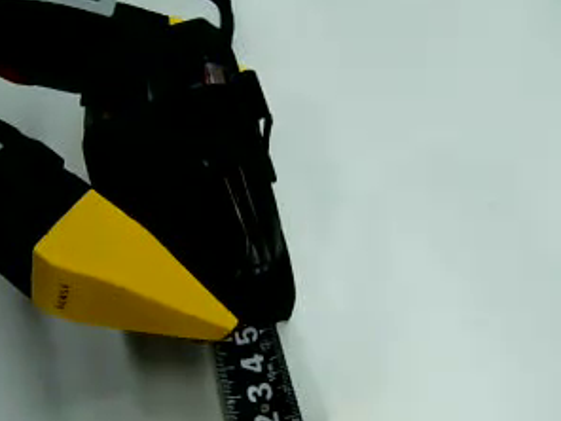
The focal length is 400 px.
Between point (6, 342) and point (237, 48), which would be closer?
point (6, 342)

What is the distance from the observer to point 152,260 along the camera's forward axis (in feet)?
0.29

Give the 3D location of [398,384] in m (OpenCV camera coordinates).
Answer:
(0.041, 0.059, 0.125)

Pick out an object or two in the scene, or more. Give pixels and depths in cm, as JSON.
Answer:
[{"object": "case", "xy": [188, 173], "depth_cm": 10.2}, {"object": "blade", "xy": [260, 401], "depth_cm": 10.5}]

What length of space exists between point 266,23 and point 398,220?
0.492 feet

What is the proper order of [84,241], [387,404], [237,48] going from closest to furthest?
[84,241]
[387,404]
[237,48]

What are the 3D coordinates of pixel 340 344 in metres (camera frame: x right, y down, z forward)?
(0.021, 0.047, 0.134)

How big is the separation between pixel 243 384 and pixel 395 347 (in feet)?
0.19

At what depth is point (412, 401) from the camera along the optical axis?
0.12 m

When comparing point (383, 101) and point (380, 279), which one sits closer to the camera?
point (380, 279)

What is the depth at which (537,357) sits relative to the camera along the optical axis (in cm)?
12.2

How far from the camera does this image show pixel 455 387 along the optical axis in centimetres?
12.2

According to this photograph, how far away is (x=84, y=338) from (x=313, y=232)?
0.337 ft

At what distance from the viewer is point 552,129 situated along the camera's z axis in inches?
6.71

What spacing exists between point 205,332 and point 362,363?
0.208ft

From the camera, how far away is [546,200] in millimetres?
153

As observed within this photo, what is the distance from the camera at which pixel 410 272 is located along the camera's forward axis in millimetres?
144

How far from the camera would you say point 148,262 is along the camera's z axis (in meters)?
0.09
